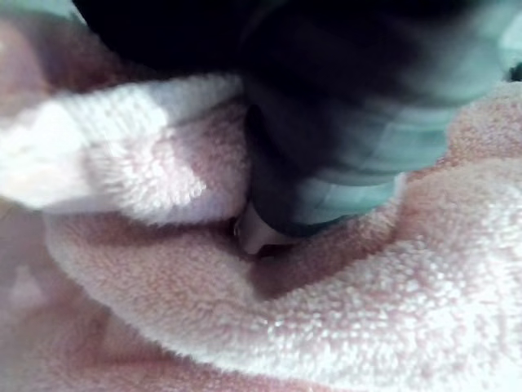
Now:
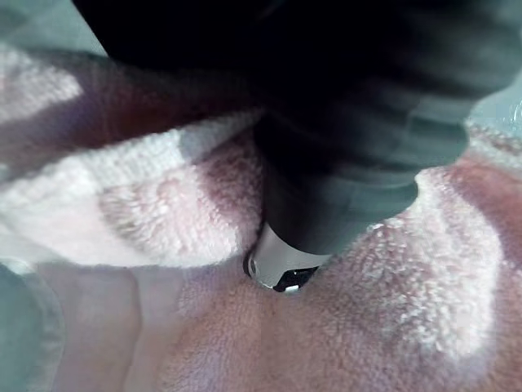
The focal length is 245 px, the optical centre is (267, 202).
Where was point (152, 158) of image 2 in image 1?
moved
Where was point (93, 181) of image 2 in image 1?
moved
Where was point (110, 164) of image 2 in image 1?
moved
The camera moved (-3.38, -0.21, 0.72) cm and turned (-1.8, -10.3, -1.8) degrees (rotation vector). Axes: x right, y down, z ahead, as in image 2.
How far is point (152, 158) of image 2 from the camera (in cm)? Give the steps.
In image 1: it moved, so can't triangulate
Depth ≈ 8.2 cm
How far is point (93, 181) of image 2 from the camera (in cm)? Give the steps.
In image 1: it moved, so can't triangulate
Depth ≈ 8.2 cm
